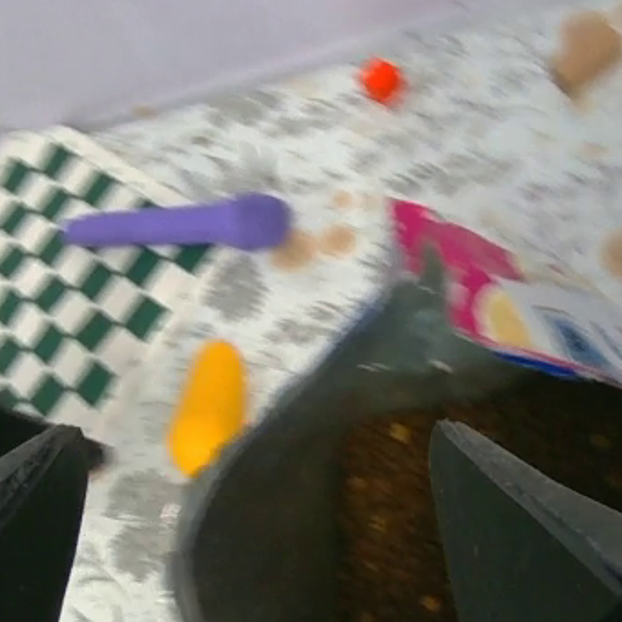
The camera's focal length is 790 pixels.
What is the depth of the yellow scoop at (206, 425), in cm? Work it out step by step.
Real size ≈ 11.4 cm
Edges: (189, 474), (234, 347)
Size in the image = √((234 - 189)² + (474 - 347)²) = 135 px
Distance from the camera = focal length · real size / size in the image = 790 · 11.4 / 135 = 66.7 cm
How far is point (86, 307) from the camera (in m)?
0.744
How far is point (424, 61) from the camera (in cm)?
68.3
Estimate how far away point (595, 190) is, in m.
0.578
